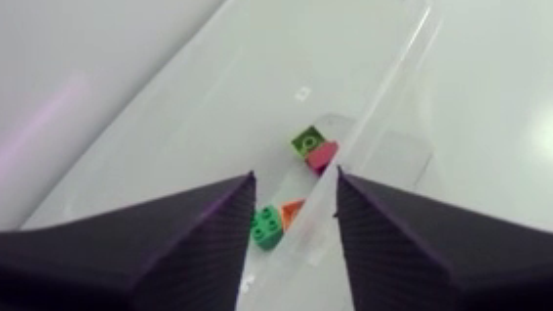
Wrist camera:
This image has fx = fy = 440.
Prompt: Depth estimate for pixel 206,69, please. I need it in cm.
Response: 37.0 cm.

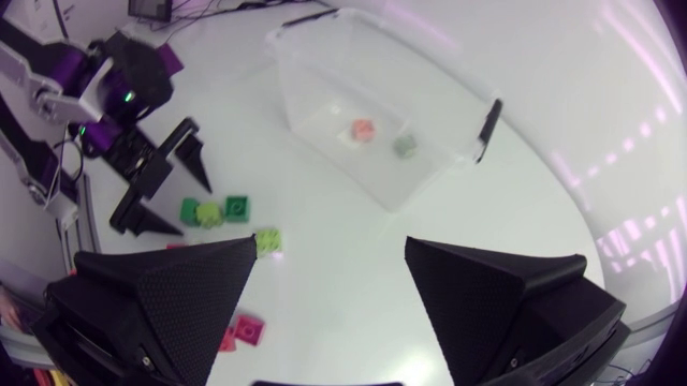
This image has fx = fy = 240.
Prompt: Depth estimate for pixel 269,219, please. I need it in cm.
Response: 32.8 cm.

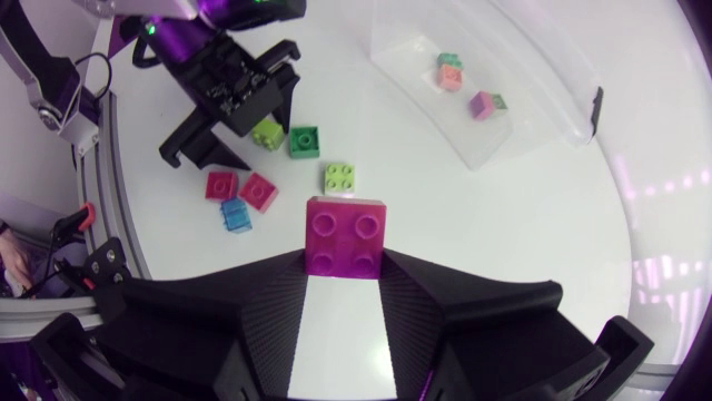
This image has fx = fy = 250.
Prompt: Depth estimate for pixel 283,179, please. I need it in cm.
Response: 28.1 cm.

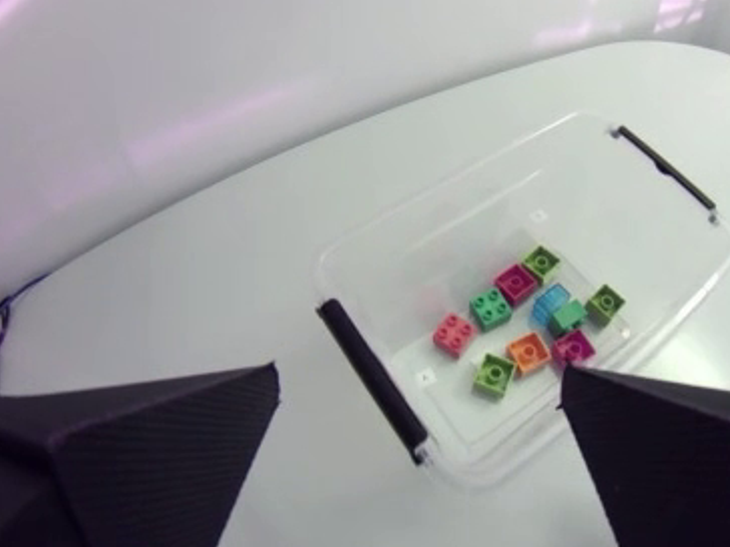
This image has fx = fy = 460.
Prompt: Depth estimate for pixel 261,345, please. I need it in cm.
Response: 47.8 cm.

